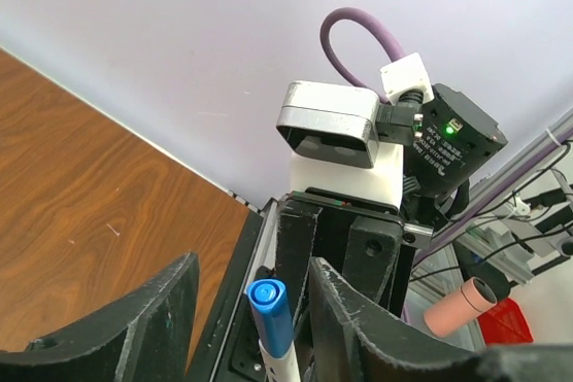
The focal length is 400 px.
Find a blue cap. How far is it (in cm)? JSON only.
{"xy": [269, 302], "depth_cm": 12.3}
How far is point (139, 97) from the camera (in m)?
0.773
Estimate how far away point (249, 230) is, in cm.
74.1
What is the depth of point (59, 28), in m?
0.731
